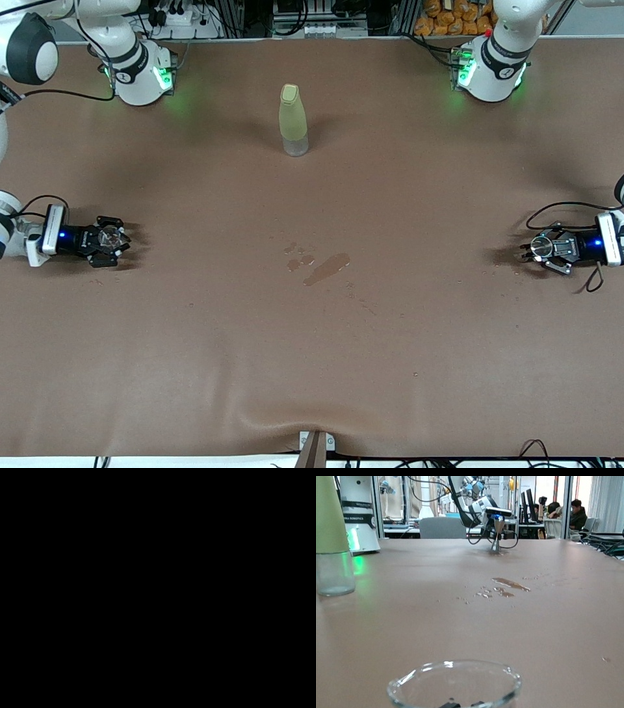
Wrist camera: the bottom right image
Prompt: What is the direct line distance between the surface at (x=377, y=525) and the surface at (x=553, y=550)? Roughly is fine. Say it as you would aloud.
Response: one thousand eighty-nine millimetres

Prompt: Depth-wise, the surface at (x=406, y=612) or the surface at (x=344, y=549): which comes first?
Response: the surface at (x=406, y=612)

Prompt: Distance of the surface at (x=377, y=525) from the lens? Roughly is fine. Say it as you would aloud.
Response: one thousand seven hundred twenty-three millimetres

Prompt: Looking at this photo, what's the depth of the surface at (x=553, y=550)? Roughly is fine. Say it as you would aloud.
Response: one thousand two hundred thirty millimetres

